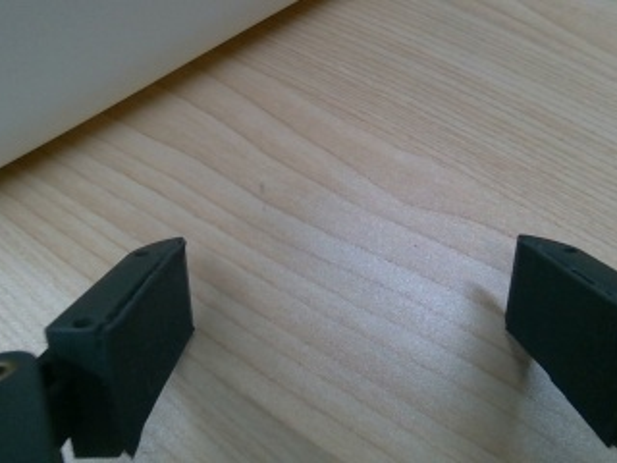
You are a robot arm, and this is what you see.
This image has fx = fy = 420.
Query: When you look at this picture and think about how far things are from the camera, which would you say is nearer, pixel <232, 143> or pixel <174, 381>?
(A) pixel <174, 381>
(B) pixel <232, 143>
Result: A
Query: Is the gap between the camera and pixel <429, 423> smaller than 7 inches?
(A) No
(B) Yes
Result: B
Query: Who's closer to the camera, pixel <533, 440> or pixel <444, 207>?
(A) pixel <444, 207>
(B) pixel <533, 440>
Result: B
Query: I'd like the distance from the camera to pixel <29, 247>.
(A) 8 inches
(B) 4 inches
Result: B
